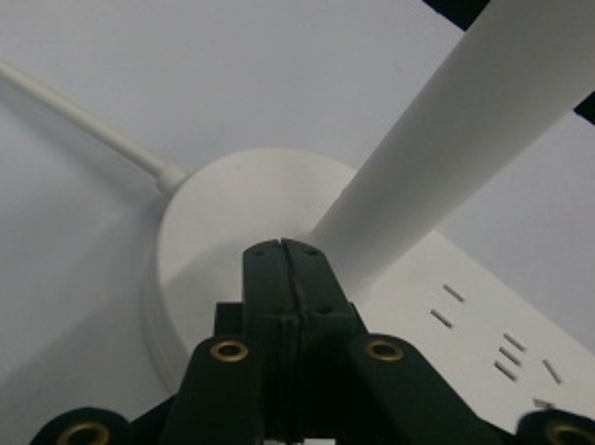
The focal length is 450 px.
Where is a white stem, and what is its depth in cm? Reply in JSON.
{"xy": [541, 48], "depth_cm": 6.6}
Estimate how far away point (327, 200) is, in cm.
15.2
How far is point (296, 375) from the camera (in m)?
0.078
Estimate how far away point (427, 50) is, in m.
0.298
